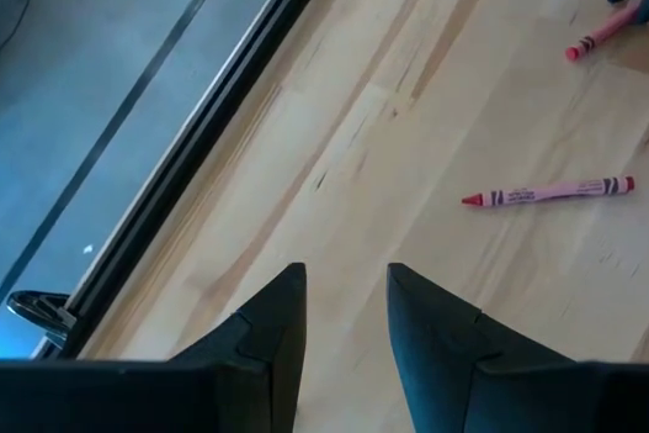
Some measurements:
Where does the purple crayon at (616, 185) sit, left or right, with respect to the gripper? Right
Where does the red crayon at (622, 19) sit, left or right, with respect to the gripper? Right
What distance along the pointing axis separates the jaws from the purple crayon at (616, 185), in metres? 0.125 metres
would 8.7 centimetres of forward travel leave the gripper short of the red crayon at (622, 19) Yes
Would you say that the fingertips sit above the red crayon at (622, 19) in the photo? No
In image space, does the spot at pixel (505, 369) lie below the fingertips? Yes
